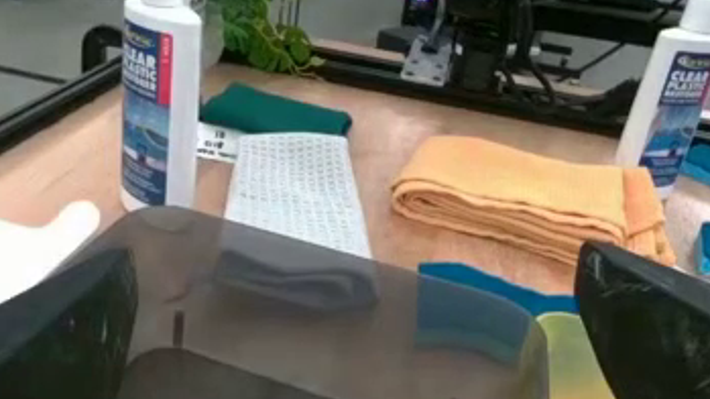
the surface at (x=367, y=129) behind the surface at (x=147, y=129) (depth):
9.5 inches
real distance the surface at (x=367, y=129) to the surface at (x=556, y=343):
14.7 inches
camera-to-surface at (x=556, y=343) distance:
12.6 inches
straight-line distance the surface at (x=554, y=131) to the surface at (x=5, y=135):
21.3 inches
depth at the surface at (x=72, y=68):
119.2 inches
the surface at (x=249, y=349) depth from viewpoint:
13.4 inches
estimated 3D distance, the surface at (x=147, y=129) to the surface at (x=72, y=68):
115.9 inches
camera range to the surface at (x=5, y=135):
20.2 inches
